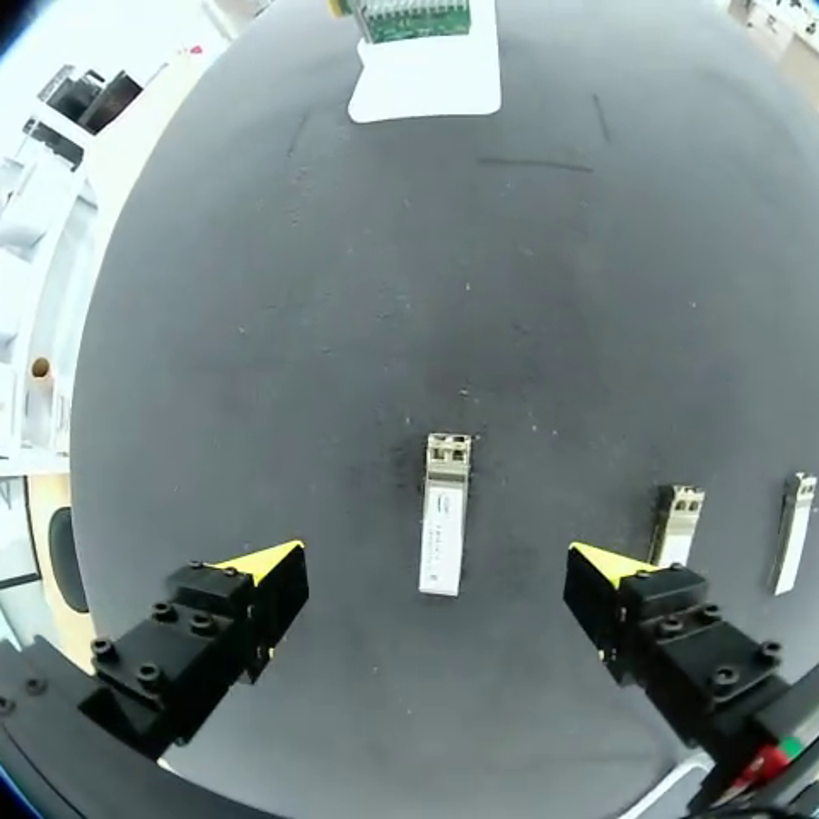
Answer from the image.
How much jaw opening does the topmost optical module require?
Approximately 0.014 m.
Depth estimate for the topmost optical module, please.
About 0.118 m.
